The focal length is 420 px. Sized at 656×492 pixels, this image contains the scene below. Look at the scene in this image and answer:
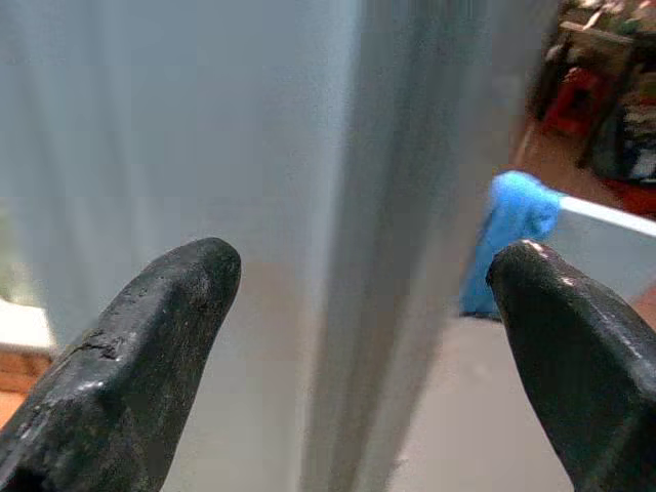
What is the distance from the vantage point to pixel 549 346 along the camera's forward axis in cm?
7.7

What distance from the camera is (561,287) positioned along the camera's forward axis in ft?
0.249

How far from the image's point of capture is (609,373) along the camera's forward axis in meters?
0.062

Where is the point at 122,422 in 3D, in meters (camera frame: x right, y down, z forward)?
(-0.028, 0.025, 0.057)

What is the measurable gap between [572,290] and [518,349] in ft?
0.069

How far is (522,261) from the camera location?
3.55 inches

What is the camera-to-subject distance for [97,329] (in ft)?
0.203

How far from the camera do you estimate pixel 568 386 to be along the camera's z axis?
0.234ft

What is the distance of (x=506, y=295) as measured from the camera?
0.308 ft

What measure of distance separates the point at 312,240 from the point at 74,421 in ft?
0.240

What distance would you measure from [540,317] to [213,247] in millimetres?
69

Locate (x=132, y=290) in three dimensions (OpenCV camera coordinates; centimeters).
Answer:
(-3.3, 0.8, 6.9)

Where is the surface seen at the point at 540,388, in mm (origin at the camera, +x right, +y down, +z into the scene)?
(41, 28, 80)

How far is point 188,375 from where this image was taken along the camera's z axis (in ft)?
0.240

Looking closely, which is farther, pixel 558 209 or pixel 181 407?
pixel 558 209

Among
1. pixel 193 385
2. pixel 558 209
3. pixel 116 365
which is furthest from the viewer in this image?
pixel 558 209

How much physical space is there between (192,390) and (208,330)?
0.038ft

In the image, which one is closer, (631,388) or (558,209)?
(631,388)

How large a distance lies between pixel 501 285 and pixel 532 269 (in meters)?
0.012

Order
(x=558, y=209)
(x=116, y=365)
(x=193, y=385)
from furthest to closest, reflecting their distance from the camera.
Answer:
(x=558, y=209)
(x=193, y=385)
(x=116, y=365)

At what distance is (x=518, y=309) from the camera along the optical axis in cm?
8.9
